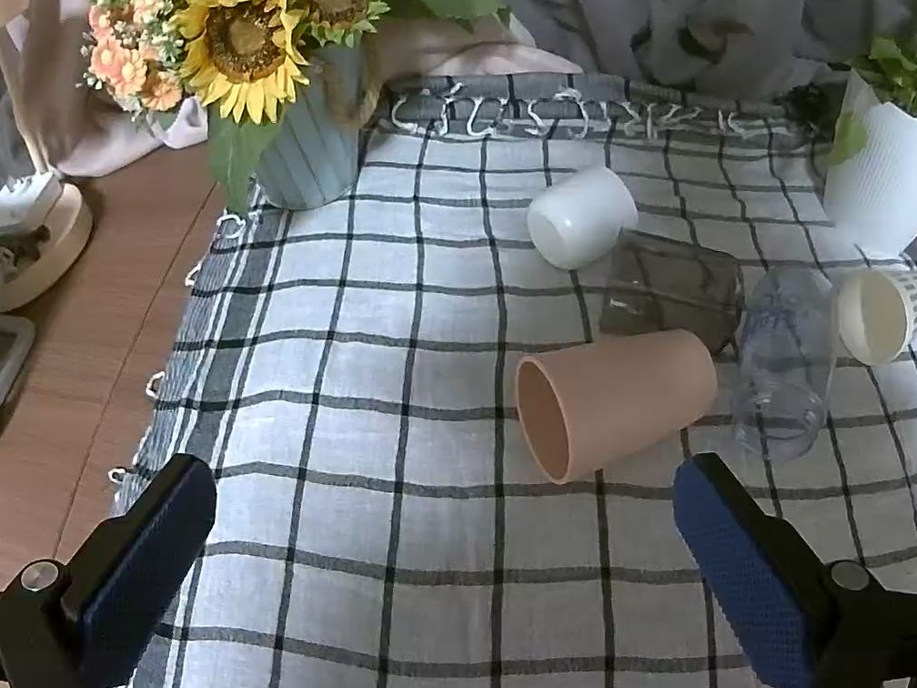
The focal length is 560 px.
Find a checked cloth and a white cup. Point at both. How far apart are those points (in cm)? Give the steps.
Checked cloth: at (412, 640), depth ≈ 26.0 cm
White cup: at (579, 217), depth ≈ 39.2 cm
Gap in the image plane ≈ 26.7 cm
Depth gap = 39.2 - 26.0 = 13.2 cm
Distance = √(gap in the image plane² + depth gap²) = √(26.7² + 13.2²) = 29.8 cm
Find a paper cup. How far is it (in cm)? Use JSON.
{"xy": [887, 308], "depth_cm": 31.6}
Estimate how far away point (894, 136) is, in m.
0.34
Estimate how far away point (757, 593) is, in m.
0.07
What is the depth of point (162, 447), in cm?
34.3
